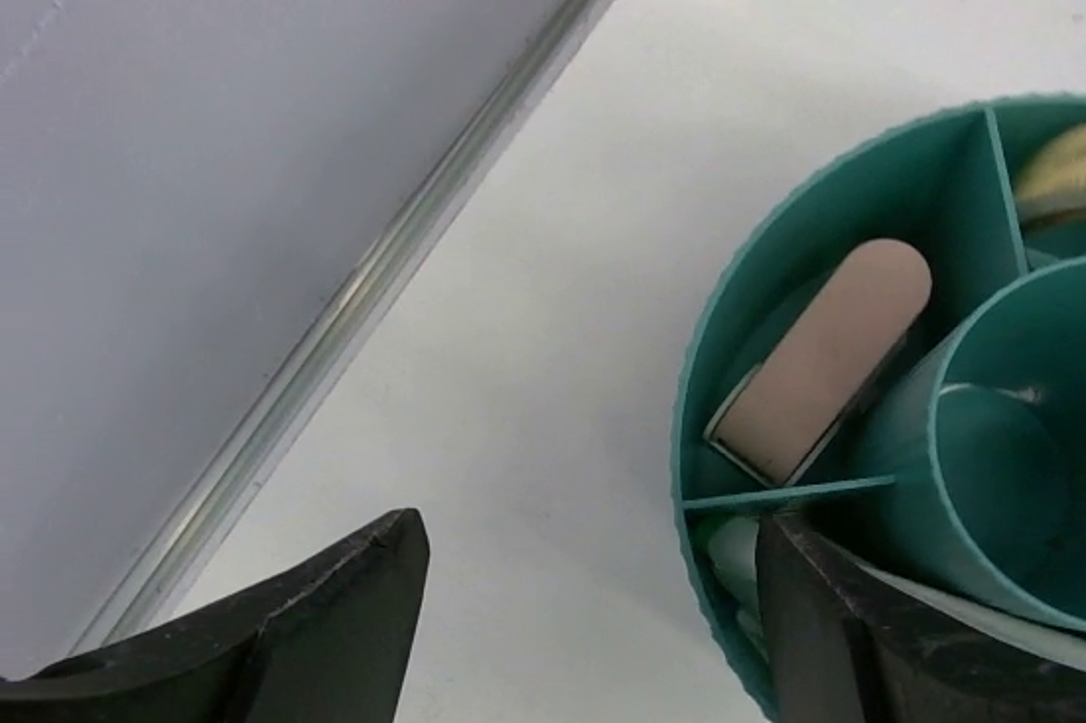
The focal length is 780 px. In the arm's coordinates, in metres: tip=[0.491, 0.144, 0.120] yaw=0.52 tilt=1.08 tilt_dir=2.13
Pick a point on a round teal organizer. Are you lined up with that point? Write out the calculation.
Round teal organizer: at (927, 186)
Spot straight below the gripper: (627, 558)
Offset right in the picture ≈ 0.076 m
Offset up in the picture ≈ 0.080 m
Picture right, in the arm's axes = (cos(yaw), sin(yaw)) = (cos(0.52), sin(0.52)) = (0.868, 0.497)
Picture up, in the arm's axes = (-sin(yaw), cos(yaw)) = (-0.497, 0.868)
Move = offset right · picture right + offset up · picture up = 0.076 · (0.868, 0.497) + 0.080 · (-0.497, 0.868) = (0.026, 0.107) m
New position = tip + move = (0.491, 0.144) + (0.026, 0.107) = (0.517, 0.251) m
Distance to move = √(0.026² + 0.107²) = 0.110 m
Lined up (within 0.02 m)? 0.110 ≥ 0.02, so no
